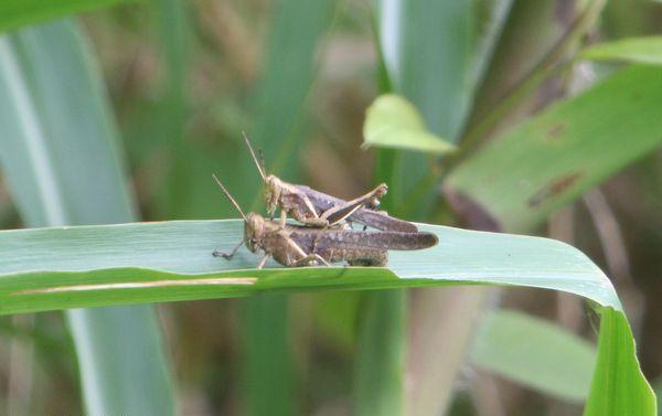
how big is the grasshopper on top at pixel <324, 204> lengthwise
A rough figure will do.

1 inch

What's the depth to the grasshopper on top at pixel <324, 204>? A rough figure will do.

8 inches

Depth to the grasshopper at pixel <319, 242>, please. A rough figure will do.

7 inches

